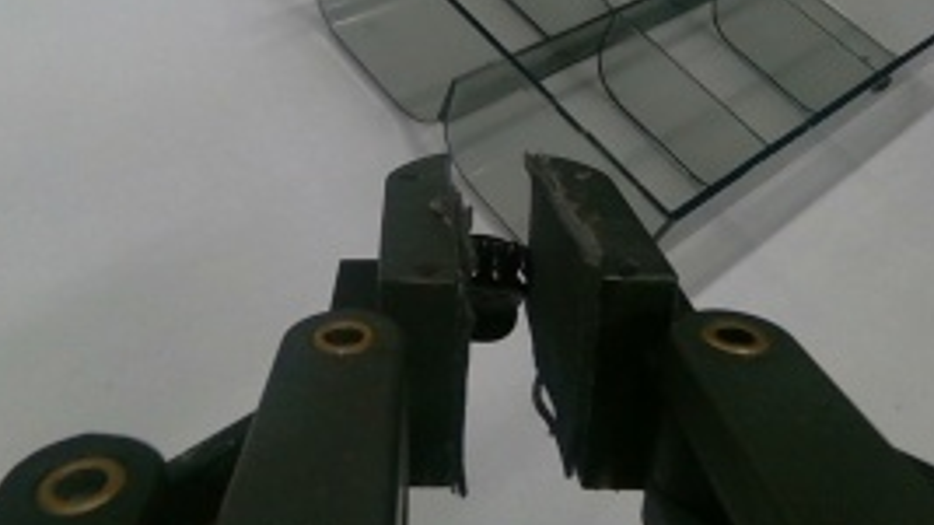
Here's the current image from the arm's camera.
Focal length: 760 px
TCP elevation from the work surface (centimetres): 6.7
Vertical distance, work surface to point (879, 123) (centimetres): 0.0
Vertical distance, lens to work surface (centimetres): 15.5
